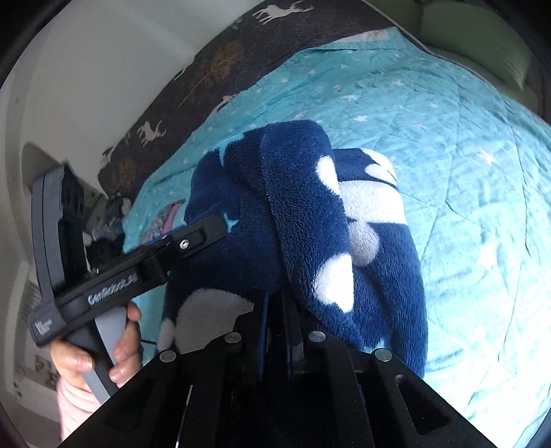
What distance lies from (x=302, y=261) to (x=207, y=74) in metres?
1.083

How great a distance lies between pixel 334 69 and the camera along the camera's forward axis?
0.493m

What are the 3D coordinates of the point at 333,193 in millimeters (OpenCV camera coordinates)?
(33, -29, 121)

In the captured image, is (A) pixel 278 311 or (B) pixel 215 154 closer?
(A) pixel 278 311

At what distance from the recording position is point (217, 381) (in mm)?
57

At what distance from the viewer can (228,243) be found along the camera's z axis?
0.455ft

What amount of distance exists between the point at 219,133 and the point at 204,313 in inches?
28.10

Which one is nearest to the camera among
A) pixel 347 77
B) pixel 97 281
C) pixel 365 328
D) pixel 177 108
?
pixel 97 281

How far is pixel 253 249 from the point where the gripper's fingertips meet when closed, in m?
0.036

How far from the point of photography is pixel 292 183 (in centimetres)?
12.8

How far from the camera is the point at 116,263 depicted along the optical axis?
0.084 metres

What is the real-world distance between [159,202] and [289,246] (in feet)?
3.199

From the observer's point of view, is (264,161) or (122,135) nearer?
(264,161)

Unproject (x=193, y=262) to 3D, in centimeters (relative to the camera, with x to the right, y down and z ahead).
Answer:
(-5.8, 1.4, 14.0)

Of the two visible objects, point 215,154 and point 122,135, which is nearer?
point 215,154

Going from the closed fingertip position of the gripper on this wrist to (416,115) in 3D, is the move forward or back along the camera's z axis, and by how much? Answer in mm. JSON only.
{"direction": "forward", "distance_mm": 98}

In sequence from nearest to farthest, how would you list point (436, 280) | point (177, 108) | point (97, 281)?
point (97, 281)
point (436, 280)
point (177, 108)

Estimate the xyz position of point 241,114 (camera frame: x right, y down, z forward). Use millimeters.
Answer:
(-121, -434, 623)

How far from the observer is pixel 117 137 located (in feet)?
3.442

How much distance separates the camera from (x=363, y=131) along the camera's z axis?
0.257m

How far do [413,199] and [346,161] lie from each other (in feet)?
0.255

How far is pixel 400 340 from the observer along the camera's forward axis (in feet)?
0.299

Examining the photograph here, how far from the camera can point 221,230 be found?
141 millimetres

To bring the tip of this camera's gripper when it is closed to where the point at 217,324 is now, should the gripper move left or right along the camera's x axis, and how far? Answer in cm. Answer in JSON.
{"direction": "left", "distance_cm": 3.6}

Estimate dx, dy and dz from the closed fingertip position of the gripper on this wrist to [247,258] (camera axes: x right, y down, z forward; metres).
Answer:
(-0.019, -0.026, 0.001)

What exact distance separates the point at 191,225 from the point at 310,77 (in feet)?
2.199

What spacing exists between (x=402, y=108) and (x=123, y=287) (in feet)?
1.320
